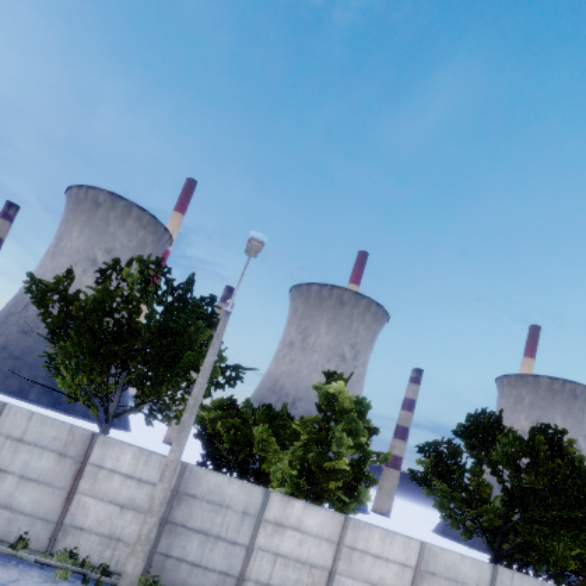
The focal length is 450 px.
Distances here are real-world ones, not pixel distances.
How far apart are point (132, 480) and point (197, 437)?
20.1 feet

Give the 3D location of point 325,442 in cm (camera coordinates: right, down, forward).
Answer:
(119, 593, 1680)

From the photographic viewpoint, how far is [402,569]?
1438 cm

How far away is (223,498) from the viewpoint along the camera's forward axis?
13506 millimetres

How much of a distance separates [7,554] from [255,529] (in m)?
7.10

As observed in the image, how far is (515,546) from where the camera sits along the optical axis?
21.8 meters

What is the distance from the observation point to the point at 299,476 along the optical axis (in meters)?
15.3

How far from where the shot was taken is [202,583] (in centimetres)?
1261

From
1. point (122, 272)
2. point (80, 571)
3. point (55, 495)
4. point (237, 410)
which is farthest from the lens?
point (237, 410)

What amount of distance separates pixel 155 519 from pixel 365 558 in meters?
7.27

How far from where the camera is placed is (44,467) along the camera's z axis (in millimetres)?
12394

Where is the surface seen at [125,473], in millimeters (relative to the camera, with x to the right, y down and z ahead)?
(-5251, 5696, 12923)

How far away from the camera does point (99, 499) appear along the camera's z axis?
41.1 ft

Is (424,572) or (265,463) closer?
(424,572)

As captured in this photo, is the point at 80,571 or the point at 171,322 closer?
the point at 80,571

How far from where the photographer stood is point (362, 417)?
17527 mm

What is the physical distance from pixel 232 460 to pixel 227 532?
544 cm

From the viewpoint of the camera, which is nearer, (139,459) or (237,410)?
(139,459)

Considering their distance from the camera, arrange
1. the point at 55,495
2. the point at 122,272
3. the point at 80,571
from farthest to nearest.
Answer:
1. the point at 122,272
2. the point at 55,495
3. the point at 80,571

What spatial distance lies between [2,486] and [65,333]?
853cm

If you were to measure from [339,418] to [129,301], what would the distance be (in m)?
9.17

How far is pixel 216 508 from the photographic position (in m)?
13.4

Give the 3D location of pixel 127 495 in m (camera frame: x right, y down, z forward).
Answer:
(-5.13, 6.35, 12.76)
